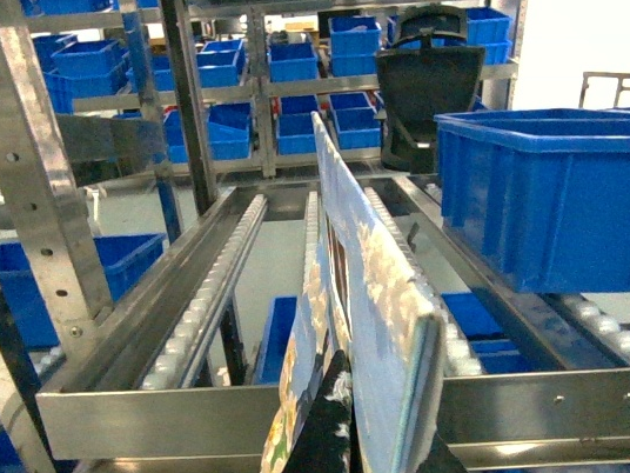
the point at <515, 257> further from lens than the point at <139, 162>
no
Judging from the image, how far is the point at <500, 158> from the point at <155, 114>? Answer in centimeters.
75.8 centimeters
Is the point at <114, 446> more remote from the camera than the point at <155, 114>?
no
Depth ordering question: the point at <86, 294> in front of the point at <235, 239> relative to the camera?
yes
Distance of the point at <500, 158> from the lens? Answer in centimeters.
57.3 centimeters
